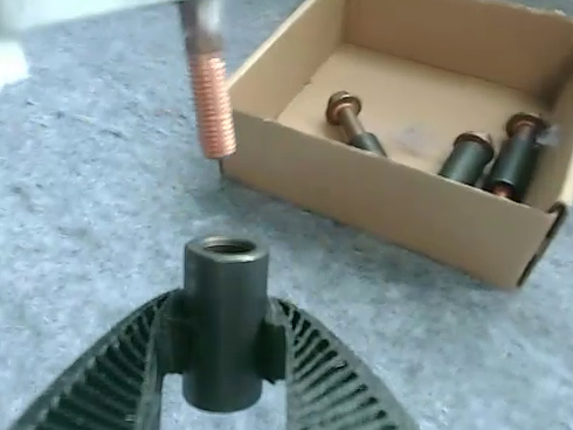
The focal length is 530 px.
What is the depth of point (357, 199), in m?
0.236
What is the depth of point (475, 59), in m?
0.315
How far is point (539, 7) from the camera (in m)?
0.389
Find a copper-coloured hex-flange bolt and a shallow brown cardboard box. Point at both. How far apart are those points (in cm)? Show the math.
Copper-coloured hex-flange bolt: pixel (511, 175), depth ≈ 25.0 cm
Shallow brown cardboard box: pixel (441, 62), depth ≈ 32.6 cm
Offset across the image ≈ 7.5 cm
Depth offset = 32.6 − 25.0 = 7.6 cm
Straight-line distance = √(offset across the image² + depth offset²) = √(7.5² + 7.6²) = 10.7 cm
